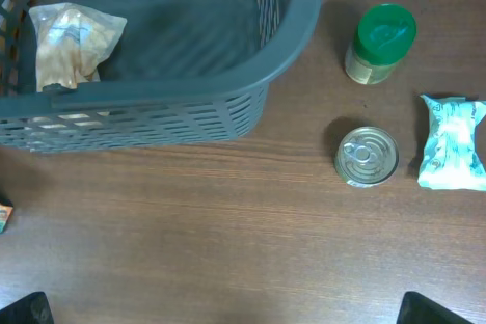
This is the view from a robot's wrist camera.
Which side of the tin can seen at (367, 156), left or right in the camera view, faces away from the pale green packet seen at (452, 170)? left
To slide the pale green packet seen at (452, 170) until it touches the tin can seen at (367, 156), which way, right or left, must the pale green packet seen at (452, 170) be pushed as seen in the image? left
